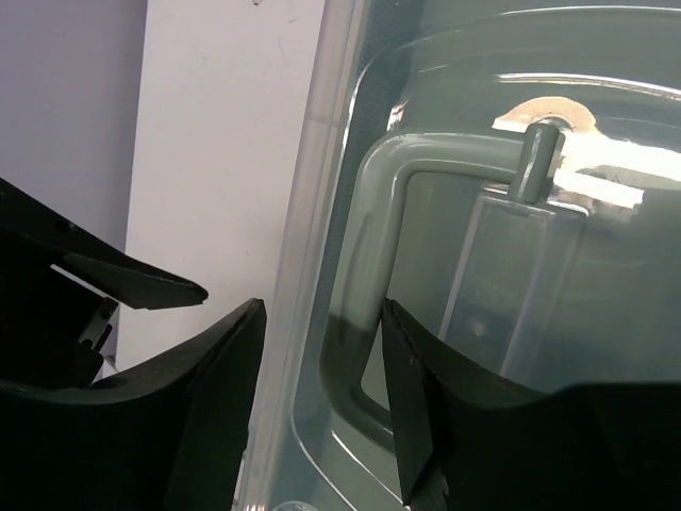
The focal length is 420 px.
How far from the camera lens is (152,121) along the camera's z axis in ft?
2.106

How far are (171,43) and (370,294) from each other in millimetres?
612

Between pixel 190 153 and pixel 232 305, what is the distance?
8.72 inches

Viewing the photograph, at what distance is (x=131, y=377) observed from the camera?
3.14 inches

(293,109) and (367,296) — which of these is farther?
(293,109)

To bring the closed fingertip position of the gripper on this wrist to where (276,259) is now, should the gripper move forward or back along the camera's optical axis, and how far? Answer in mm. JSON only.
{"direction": "forward", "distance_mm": 342}

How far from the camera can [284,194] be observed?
474 millimetres

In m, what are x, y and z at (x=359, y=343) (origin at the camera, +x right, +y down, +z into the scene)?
(0.006, 0.028, 0.145)

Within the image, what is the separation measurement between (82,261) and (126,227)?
61.3cm

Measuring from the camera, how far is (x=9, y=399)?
0.129 ft

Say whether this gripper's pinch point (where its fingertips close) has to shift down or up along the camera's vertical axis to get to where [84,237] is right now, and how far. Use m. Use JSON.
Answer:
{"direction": "up", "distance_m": 0.029}

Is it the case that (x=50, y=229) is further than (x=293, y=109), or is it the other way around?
(x=293, y=109)

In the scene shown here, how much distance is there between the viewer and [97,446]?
5.2cm

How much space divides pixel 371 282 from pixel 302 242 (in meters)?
0.329

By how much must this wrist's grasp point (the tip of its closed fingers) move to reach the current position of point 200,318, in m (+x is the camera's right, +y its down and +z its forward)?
(-0.196, 0.066, 0.451)

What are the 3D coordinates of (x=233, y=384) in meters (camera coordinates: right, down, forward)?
(-0.027, 0.031, 0.105)

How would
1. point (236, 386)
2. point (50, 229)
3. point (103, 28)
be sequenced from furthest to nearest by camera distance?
point (103, 28) > point (50, 229) > point (236, 386)

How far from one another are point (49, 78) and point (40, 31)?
0.060 m

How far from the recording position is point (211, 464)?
88 mm

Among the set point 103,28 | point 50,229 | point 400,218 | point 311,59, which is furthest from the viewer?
point 103,28

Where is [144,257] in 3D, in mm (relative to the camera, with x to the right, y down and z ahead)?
(-329, -8, 693)

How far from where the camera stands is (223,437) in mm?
97

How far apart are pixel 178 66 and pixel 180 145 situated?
0.361ft

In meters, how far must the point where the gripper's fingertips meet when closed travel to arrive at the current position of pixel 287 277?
0.334

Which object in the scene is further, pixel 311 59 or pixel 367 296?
pixel 311 59

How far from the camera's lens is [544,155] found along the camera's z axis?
113mm

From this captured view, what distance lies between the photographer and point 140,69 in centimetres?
68.7
